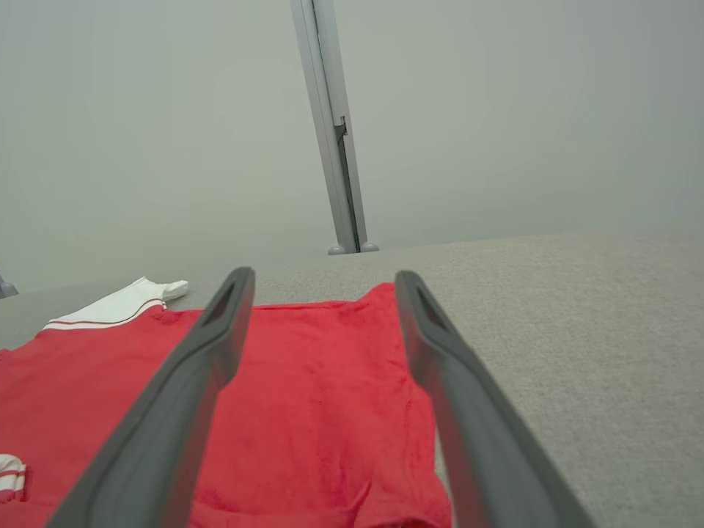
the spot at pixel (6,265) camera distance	89.3 cm
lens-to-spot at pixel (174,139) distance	68.8 cm
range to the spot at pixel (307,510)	17.6 cm
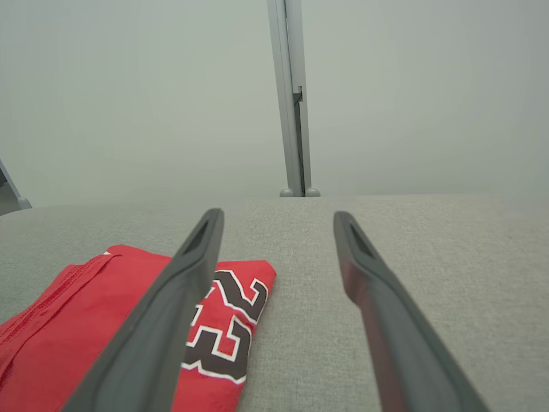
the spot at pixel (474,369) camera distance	18.4 cm
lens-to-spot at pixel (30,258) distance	37.4 cm
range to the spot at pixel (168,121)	73.0 cm
